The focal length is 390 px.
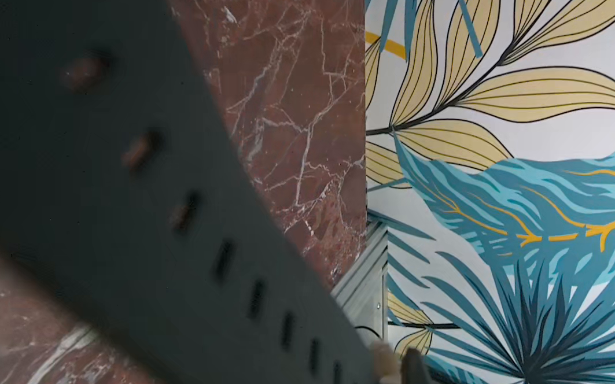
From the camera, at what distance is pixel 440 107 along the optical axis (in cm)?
53.3

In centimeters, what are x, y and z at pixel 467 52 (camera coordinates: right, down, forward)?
(21.5, -17.5, 47.8)

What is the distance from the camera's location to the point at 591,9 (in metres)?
0.37

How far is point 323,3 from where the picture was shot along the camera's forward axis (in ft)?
1.31

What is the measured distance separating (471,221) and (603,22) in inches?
12.36

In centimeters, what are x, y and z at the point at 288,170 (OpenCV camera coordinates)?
(-1.6, -2.2, 41.7)

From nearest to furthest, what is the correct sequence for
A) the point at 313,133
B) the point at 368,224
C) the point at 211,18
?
the point at 211,18
the point at 313,133
the point at 368,224

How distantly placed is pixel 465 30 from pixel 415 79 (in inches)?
3.88

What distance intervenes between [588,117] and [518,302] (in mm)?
296

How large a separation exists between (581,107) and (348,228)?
0.34m

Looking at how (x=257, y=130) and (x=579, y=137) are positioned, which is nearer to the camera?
(x=257, y=130)

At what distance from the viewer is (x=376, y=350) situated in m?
0.09

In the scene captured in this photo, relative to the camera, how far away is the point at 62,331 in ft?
0.90

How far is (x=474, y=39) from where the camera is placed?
46.6 centimetres

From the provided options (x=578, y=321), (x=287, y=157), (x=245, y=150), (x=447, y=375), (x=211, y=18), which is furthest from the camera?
(x=447, y=375)

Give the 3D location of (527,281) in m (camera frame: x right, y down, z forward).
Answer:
(0.335, 0.130, 0.555)

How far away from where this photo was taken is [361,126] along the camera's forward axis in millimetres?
528

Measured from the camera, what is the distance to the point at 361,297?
641mm

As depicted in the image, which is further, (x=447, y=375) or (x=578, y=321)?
(x=447, y=375)

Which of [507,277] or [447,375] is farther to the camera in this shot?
[447,375]

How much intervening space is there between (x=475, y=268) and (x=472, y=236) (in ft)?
0.17

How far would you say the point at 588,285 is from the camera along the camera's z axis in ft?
1.64

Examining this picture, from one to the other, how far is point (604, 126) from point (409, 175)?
284mm
